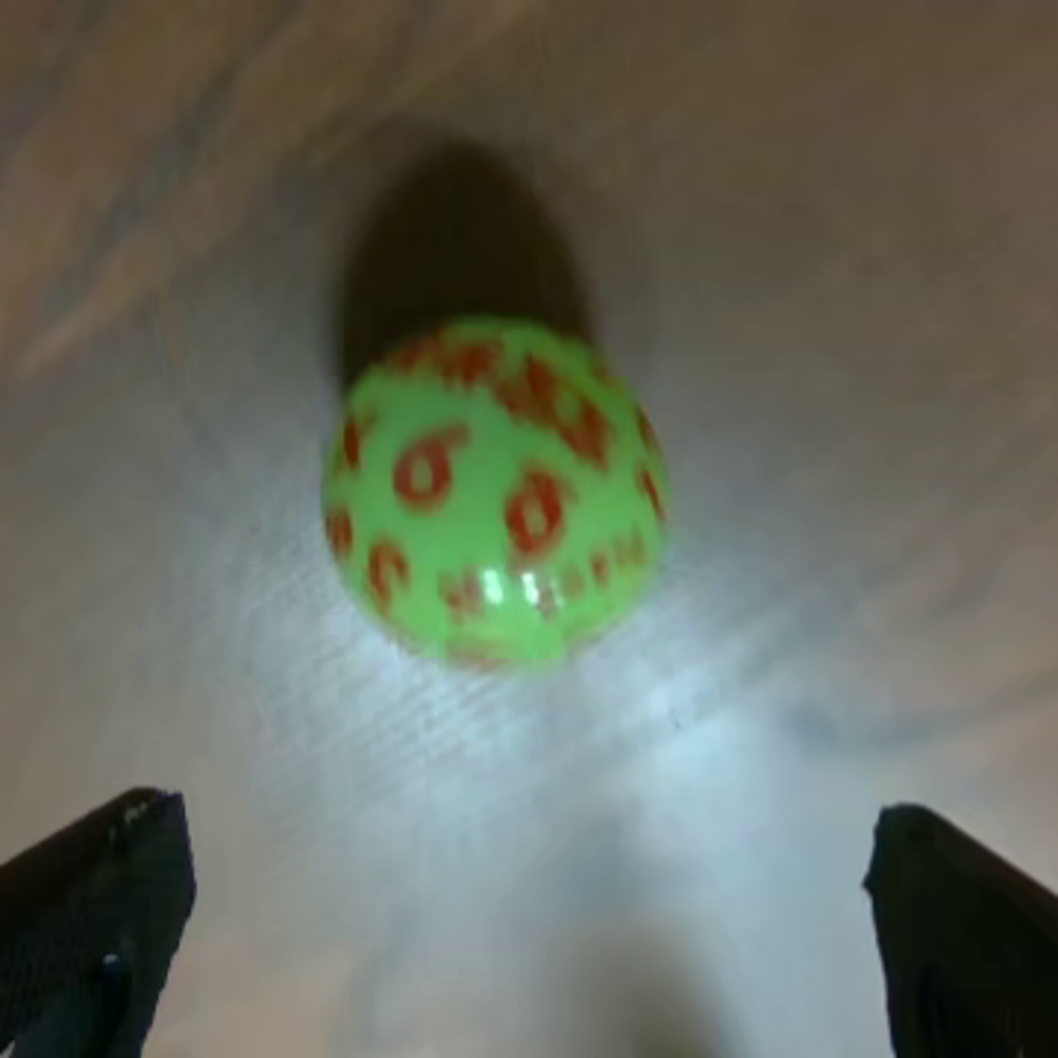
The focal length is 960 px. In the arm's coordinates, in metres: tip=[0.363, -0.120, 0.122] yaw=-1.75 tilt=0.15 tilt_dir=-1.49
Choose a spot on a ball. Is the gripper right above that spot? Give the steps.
Ball: pixel (495, 483)
Where the gripper would land: (465, 581)
Offset right in the picture ≈ 0.005 m
Offset up in the picture ≈ 0.015 m
Picture right, in the arm's axes = (cos(yaw), sin(yaw)) = (cos(-1.75), sin(-1.75)) = (-0.178, -0.984)
Picture up, in the arm's axes = (-sin(yaw), cos(yaw)) = (0.984, -0.178)
Move = offset right × picture right + offset up × picture up = 0.005 × (-0.178, -0.984) + 0.015 × (0.984, -0.178) = (0.014, -0.008) m
Target = tip + move = (0.363, -0.120) + (0.014, -0.008) = (0.377, -0.128) m
Length of the move = √(0.014² + (-0.008)²) = 0.016 m
Lined up (within 0.02 m)? 0.016 < 0.02, so yes
